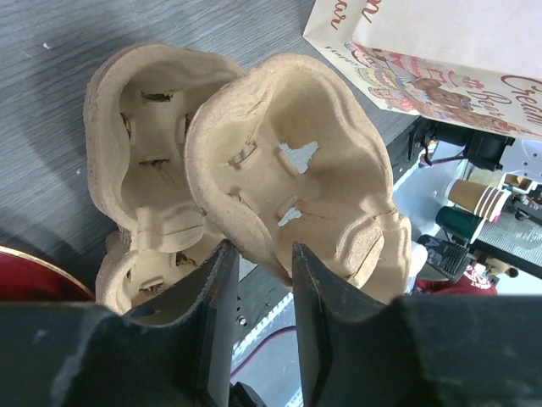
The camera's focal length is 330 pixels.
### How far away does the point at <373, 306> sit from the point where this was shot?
74 millimetres

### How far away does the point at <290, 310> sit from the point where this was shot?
521 millimetres

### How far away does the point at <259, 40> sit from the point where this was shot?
270 millimetres

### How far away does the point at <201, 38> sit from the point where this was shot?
234 millimetres

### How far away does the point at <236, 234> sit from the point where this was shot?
134 millimetres

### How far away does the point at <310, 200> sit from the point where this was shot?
192 millimetres

